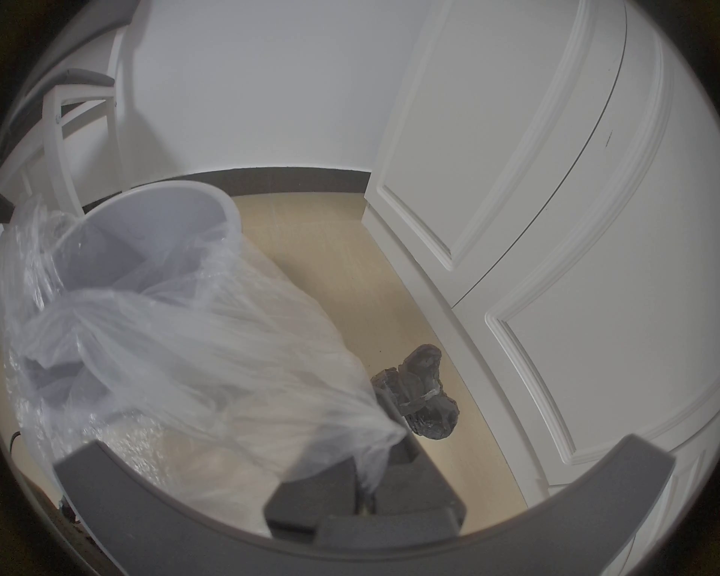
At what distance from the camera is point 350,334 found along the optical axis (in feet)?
1.177

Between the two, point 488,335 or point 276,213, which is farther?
point 276,213

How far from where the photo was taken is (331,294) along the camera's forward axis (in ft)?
1.334

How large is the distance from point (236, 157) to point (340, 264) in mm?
471

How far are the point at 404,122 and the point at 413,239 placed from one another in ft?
0.874

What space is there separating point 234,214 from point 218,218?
0.132ft

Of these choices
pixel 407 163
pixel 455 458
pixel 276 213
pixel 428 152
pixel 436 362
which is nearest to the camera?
pixel 436 362

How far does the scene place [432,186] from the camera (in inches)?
12.89

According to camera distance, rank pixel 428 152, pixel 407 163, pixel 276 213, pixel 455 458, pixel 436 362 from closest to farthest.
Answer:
pixel 436 362, pixel 455 458, pixel 428 152, pixel 407 163, pixel 276 213

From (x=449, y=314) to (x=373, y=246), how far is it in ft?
0.951

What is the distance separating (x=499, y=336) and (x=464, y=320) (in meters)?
0.071

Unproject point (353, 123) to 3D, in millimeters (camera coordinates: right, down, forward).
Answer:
(-23, -542, 517)

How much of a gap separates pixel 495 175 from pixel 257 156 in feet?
2.058

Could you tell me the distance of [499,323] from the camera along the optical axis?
0.864 ft

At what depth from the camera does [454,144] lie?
26.1 cm

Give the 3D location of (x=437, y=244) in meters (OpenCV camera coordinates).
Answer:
(0.149, -0.084, 0.351)

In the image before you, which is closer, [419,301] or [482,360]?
[482,360]

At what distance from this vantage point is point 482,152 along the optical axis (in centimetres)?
22.6

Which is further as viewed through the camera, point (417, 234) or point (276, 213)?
point (276, 213)

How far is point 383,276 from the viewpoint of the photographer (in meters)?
0.481

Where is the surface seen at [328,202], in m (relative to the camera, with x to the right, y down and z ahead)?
(-0.111, -0.303, 0.648)

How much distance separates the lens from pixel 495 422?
28.0 centimetres

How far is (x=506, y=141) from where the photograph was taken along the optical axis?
0.188 metres
